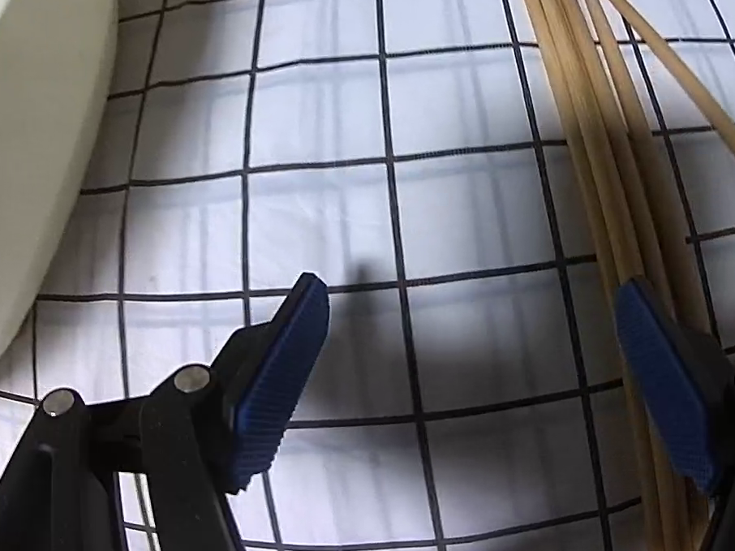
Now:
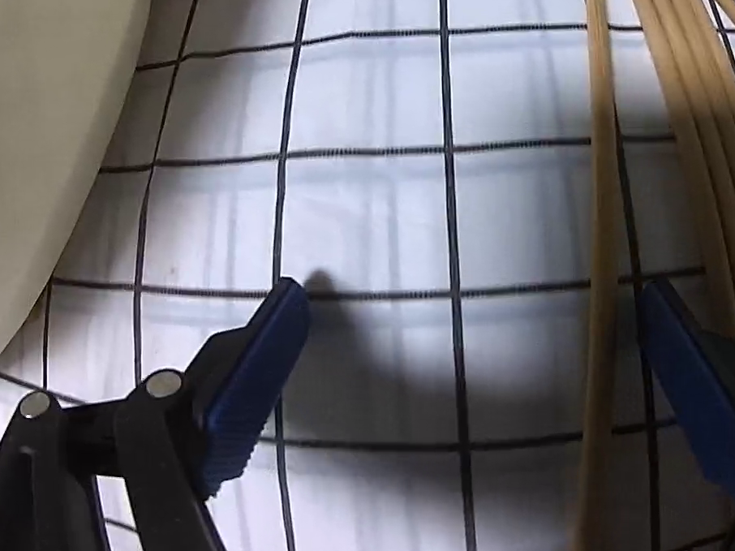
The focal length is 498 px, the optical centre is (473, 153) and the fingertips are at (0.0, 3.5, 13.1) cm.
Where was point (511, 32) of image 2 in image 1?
[441, 54]
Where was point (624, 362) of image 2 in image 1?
[555, 336]
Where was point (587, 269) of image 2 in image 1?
[516, 258]
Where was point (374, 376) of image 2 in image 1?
[336, 360]
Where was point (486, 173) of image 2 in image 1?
[424, 178]
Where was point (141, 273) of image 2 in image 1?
[123, 283]
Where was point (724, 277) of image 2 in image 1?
[633, 261]
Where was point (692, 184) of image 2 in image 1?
[605, 180]
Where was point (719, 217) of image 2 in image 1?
[628, 209]
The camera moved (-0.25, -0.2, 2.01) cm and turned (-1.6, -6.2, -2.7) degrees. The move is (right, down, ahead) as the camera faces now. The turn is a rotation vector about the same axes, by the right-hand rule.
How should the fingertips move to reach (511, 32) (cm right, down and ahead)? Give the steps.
Same point in image 1: (441, 54)
Lens distortion: too large to triangulate
Depth by eye ≈ 14.8 cm
Right of the camera = (x - centre x) × depth / focal length = (511 - 473) × 14.8 / 498 = 1.1 cm
Down from the camera = (y - centre y) × depth / focal length = (32 - 153) × 14.8 / 498 = -3.6 cm
Offset = (right, down, depth) - fingertips = (1.1, -3.6, 14.8) - (0.0, 3.5, 13.1) = (1.1, -7.1, 1.7) cm
Between the fingers? no
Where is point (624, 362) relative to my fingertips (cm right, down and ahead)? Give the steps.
Same point in image 1: (555, 336)
Lens distortion: too large to triangulate
Depth by eye ≈ 11.2 cm
Right of the camera ≈ 3.7 cm
Down from the camera ≈ 5.2 cm
Offset = (right, down, depth) - fingertips = (3.7, 5.2, 11.2) - (0.0, 3.5, 13.1) = (3.7, 1.7, -1.9) cm
Between the fingers? maybe
